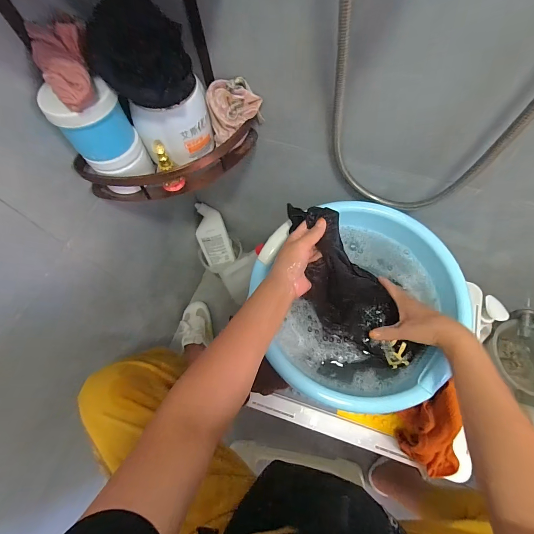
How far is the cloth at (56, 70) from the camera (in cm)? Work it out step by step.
Endpoints: (56, 19), (76, 112)
True span ≈ 10.6 cm
Apparent span = √((76 − 56)² + (112 − 19)²) = 95 px
Focal length ≈ 300 px
Depth = focal length × true span ÷ apparent span = 300 × 10.6 ÷ 95 = 33.5 cm
